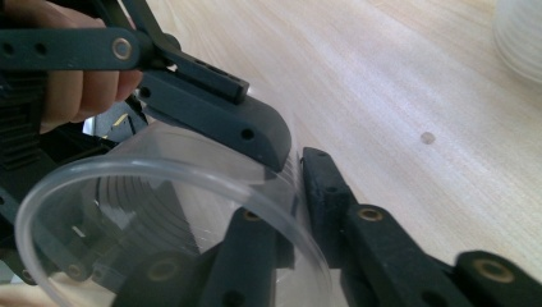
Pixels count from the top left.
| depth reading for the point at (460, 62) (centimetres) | 14 |
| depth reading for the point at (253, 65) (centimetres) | 21 |
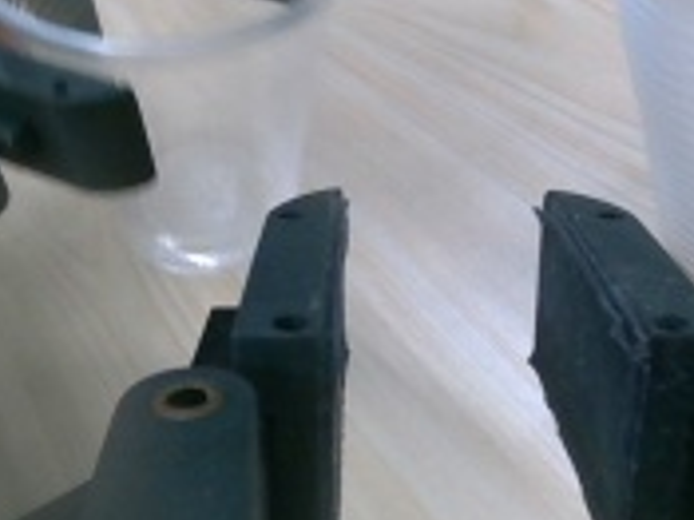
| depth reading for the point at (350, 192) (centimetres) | 29 |
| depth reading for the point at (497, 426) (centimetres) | 22 |
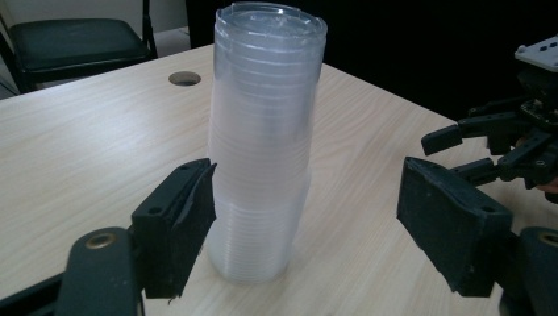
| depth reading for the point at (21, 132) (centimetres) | 32 |
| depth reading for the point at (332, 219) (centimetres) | 29 |
